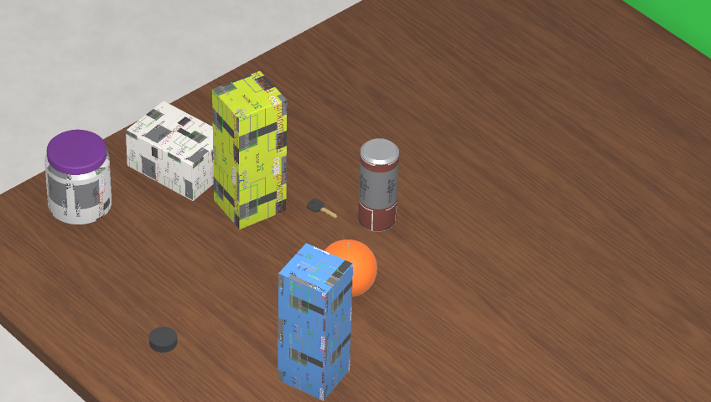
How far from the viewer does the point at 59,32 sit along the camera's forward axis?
18.065 feet

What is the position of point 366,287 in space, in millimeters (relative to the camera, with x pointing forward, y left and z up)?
(3636, -15, -117)

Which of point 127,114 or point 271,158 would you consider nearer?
point 271,158

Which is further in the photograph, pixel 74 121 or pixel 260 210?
pixel 74 121

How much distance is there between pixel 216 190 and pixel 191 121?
0.11 metres

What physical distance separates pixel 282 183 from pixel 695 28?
724 mm

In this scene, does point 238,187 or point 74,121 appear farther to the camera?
point 74,121

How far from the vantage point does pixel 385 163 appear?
12.042 feet

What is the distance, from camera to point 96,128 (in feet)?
17.35

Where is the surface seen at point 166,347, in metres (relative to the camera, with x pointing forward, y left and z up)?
(3.572, 0.250, -0.194)

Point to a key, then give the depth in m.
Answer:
[319, 206], 3.792 m

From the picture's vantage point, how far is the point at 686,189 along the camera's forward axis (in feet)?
12.60

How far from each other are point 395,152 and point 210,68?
179.6 cm

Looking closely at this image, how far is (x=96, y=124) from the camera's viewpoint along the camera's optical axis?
5299 millimetres

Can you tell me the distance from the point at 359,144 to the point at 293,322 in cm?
50.7

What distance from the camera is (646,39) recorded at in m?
4.09

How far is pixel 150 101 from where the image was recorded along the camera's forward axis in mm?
5353

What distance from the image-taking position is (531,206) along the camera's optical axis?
3.81 metres
